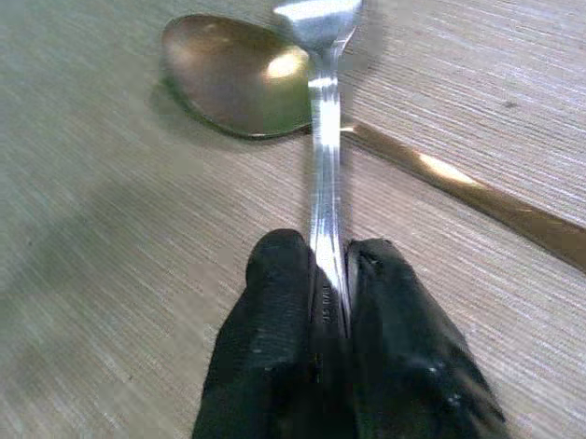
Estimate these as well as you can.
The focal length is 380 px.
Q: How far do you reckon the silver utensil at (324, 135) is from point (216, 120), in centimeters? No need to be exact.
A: about 4 centimeters
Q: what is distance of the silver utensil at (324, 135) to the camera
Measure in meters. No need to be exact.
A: about 0.12 meters
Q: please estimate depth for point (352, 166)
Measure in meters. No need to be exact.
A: about 0.12 meters
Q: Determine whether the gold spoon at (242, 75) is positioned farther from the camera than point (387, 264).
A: yep
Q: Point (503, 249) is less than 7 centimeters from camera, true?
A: nope
